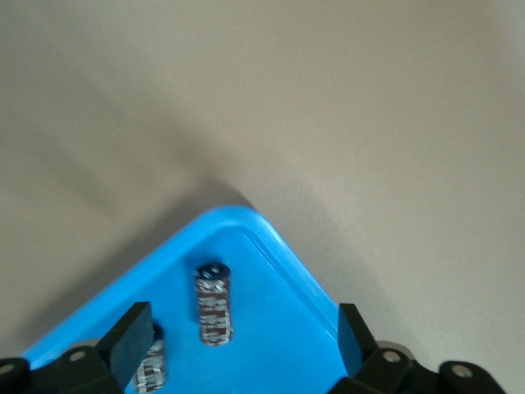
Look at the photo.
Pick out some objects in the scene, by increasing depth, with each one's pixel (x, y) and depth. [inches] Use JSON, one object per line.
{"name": "small patterned cylinder", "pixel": [212, 280], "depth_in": 9.7}
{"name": "small patterned cylinder", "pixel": [151, 376], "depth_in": 10.0}
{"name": "blue plastic tray", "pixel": [285, 341], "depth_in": 11.7}

